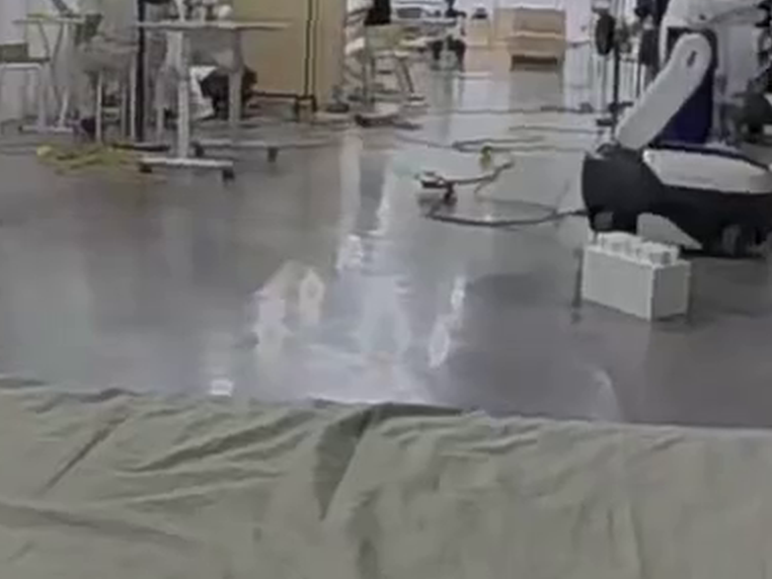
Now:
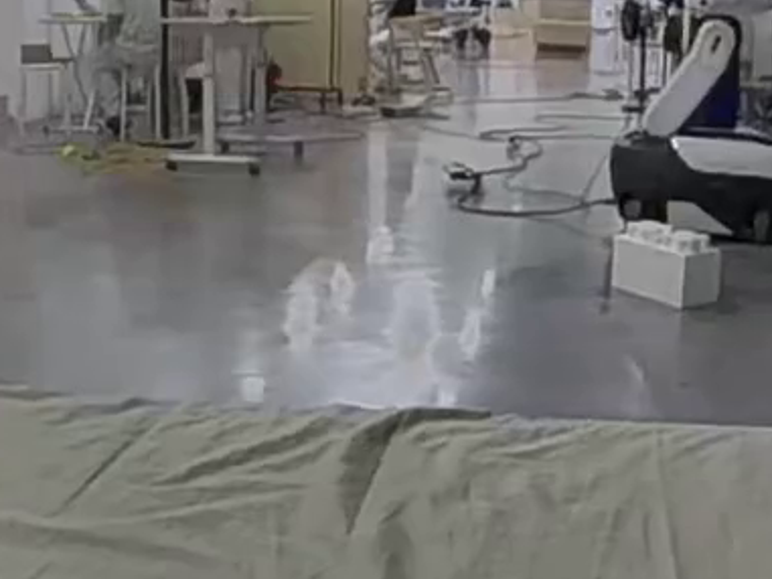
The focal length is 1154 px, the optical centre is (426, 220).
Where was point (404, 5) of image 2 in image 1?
[378, 14]
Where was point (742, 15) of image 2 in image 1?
[718, 30]
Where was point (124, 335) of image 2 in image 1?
[94, 333]
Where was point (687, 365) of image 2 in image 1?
[655, 374]
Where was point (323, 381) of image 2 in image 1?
[292, 382]
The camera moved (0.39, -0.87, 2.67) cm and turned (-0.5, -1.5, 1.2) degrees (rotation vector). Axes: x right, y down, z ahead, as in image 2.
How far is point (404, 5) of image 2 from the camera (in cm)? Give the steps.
Same point in image 1: (378, 14)
Lens distortion: small
With the camera's turn undone = (378, 14) rotated by (0.5, 1.5, -1.2) degrees = (404, 4)
Shift in y = 4 - 5 = -1 px, too small to triangulate
Depth by eye ≈ 695.2 cm
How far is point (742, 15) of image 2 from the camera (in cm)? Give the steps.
Same point in image 1: (718, 30)
Lens distortion: too large to triangulate
Depth by eye ≈ 393.0 cm
